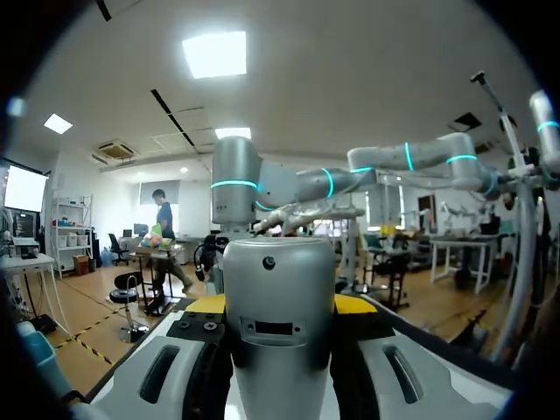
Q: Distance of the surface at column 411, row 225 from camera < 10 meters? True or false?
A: true
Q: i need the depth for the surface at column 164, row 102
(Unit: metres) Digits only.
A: 1.70
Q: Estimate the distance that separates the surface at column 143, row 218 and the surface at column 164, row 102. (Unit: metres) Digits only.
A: 3.52
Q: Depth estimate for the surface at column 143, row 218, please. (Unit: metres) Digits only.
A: 3.97
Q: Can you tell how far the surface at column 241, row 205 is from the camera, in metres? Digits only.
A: 0.35
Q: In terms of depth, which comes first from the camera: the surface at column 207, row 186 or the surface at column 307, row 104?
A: surface at column 307, row 104
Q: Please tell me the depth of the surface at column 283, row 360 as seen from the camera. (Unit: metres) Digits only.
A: 0.06
